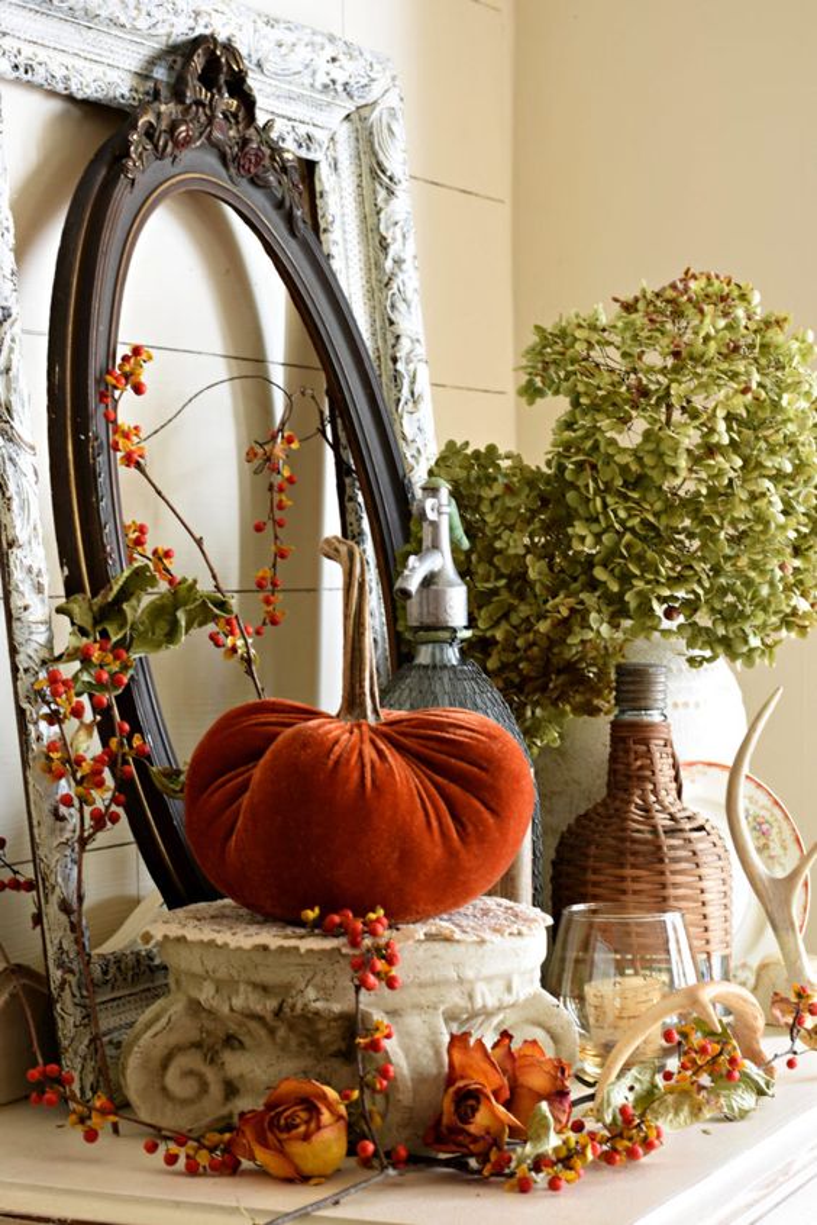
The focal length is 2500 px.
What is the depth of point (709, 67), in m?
2.140
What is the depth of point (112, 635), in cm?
150.7
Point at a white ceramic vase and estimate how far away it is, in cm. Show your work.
Pixel: (588, 740)
Edge pixels: (542, 809), (730, 673)
Apparent size = sqrt((730 - 542)^2 + (809 - 673)^2) = 232 px
Actual size ≈ 17.2 cm
Depth = focal length * actual size / apparent size = 2500 * 17.2 / 232 = 185.3 cm
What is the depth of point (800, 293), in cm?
208.4
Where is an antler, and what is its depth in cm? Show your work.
Pixel: (696, 1008)
Edge pixels: (607, 1056), (758, 1003)
Apparent size = sqrt((758 - 607)^2 + (1056 - 1003)^2) = 160 px
Actual size ≈ 9.4 cm
Depth = focal length * actual size / apparent size = 2500 * 9.4 / 160 = 146.9 cm
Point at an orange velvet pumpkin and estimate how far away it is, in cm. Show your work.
Pixel: (357, 796)
Edge pixels: (186, 793), (530, 799)
Apparent size = sqrt((530 - 186)^2 + (799 - 793)^2) = 344 px
Actual size ≈ 20.0 cm
Depth = focal length * actual size / apparent size = 2500 * 20.0 / 344 = 145.3 cm
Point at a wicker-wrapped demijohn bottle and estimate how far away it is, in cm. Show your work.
Pixel: (648, 831)
Edge pixels: (616, 669), (703, 976)
Apparent size = sqrt((703 - 616)^2 + (976 - 669)^2) = 319 px
Actual size ≈ 21.9 cm
Depth = focal length * actual size / apparent size = 2500 * 21.9 / 319 = 171.6 cm
